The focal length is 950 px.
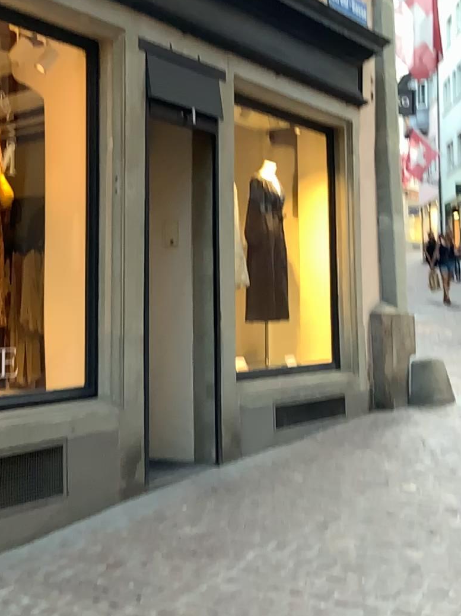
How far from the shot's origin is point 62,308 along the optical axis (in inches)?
187

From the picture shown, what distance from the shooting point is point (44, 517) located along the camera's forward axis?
4.61 meters

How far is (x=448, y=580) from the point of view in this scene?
3917 mm

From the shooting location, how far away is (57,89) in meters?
4.72

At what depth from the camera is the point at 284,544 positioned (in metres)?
4.42

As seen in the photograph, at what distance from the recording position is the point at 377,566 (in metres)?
4.10

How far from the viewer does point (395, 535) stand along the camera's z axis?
4.53 m

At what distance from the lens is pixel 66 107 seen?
15.5 feet

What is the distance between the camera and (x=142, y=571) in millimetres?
4070

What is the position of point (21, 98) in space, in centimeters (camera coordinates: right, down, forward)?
(-105, -105, 470)

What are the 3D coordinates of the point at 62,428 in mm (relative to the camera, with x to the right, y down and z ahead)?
(-841, 599, 4739)
